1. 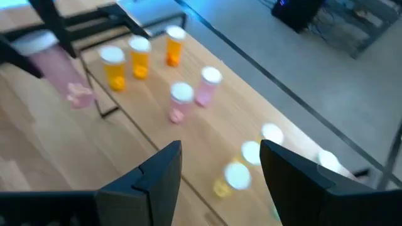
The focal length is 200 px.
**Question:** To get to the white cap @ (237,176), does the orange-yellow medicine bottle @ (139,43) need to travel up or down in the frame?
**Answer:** down

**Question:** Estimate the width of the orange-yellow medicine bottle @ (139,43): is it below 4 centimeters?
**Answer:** yes

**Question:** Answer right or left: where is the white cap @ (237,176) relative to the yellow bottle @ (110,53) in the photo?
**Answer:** right

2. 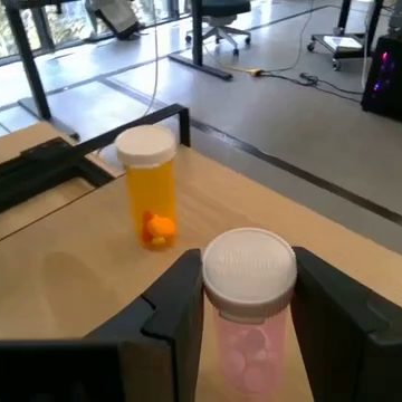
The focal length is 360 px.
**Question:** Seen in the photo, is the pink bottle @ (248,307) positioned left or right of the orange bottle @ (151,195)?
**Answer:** right

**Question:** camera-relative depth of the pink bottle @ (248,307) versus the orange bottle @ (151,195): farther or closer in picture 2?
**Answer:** closer

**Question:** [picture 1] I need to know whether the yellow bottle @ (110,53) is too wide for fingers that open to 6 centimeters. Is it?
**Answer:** no

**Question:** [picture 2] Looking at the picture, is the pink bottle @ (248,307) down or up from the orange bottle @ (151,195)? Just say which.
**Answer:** down

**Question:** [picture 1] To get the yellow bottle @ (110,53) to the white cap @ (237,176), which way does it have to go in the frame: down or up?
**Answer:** down

